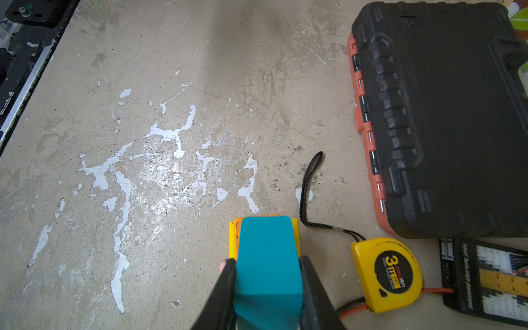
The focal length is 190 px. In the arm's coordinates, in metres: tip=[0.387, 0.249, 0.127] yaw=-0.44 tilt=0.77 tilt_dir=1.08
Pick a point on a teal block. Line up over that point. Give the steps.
Teal block: at (268, 281)
Going straight down, the gripper lands at: (261, 269)
Offset right in the image ≈ 0.003 m
Offset up in the image ≈ -0.001 m
Image right, in the arm's axes = (cos(yaw), sin(yaw)) = (cos(-0.44), sin(-0.44)) = (0.905, -0.426)
Image up, in the arm's axes = (-sin(yaw), cos(yaw)) = (0.426, 0.905)
Move = offset right · image right + offset up · image up = 0.003 · (0.905, -0.426) + (-0.001) · (0.426, 0.905) = (0.002, -0.002) m
Goal = tip + move = (0.387, 0.249) + (0.002, -0.002) = (0.389, 0.247) m
Distance to move = √(0.002² + (-0.002)²) = 0.003 m
Lined up before the move (within 0.02 m)? 0.003 < 0.02, so yes
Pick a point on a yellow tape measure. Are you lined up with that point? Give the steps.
Yellow tape measure: at (387, 266)
Going straight down, the gripper lands at: (261, 269)
Offset right in the image ≈ 0.125 m
Offset up in the image ≈ -0.016 m
Image right, in the arm's axes = (cos(yaw), sin(yaw)) = (cos(-0.44), sin(-0.44)) = (0.905, -0.426)
Image up, in the arm's axes = (-sin(yaw), cos(yaw)) = (0.426, 0.905)
Move = offset right · image right + offset up · image up = 0.125 · (0.905, -0.426) + (-0.016) · (0.426, 0.905) = (0.106, -0.068) m
Goal = tip + move = (0.387, 0.249) + (0.106, -0.068) = (0.493, 0.181) m
Distance to move = √(0.106² + (-0.068)²) = 0.126 m
Lined up (within 0.02 m)? 0.126 ≥ 0.02, so no
